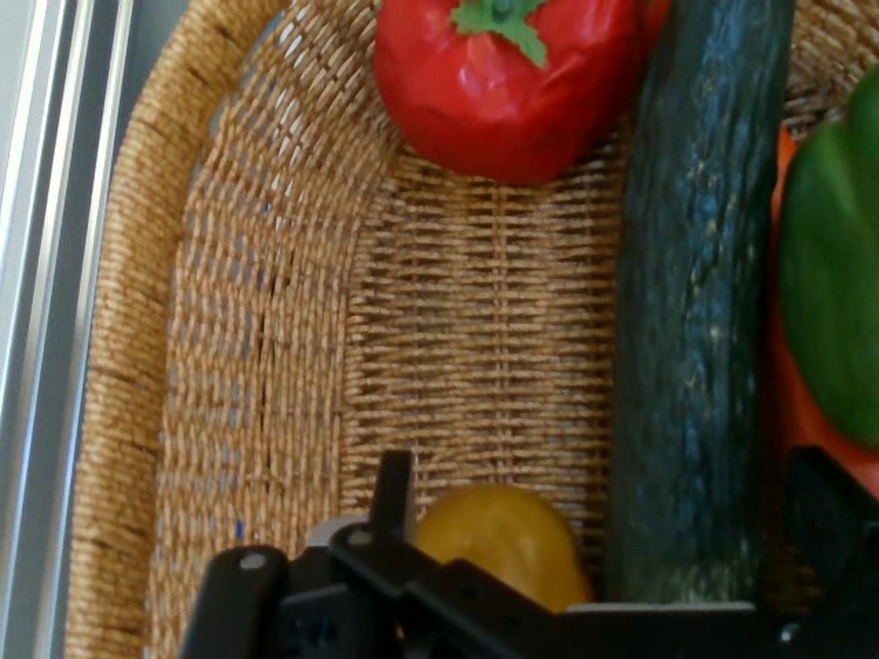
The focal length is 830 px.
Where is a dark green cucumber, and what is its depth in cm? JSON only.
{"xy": [687, 342], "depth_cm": 19.4}
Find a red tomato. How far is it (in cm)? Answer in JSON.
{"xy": [495, 83], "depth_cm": 21.9}
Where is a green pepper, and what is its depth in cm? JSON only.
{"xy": [839, 275], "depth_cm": 17.4}
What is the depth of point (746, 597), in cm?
19.0
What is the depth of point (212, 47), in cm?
24.3
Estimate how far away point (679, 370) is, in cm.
19.4
